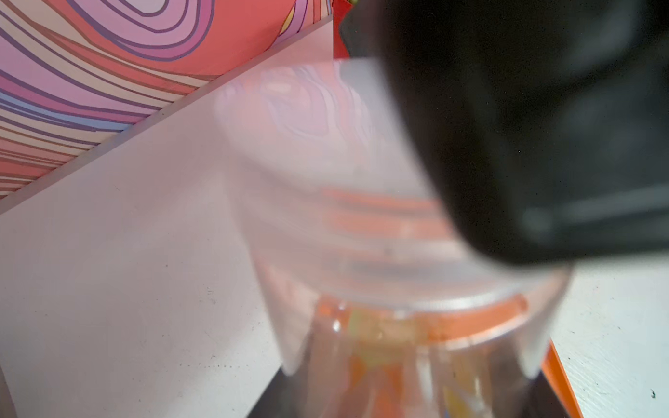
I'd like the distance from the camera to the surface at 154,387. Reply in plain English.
I'd say 309mm.

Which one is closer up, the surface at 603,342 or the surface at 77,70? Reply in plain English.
The surface at 603,342 is closest.

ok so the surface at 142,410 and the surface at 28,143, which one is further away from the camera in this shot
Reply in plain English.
I think the surface at 28,143.

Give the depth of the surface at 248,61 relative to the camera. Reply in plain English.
That's 545mm.

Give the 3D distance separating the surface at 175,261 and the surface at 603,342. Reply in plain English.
About 449mm.

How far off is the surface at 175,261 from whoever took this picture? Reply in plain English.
363mm.

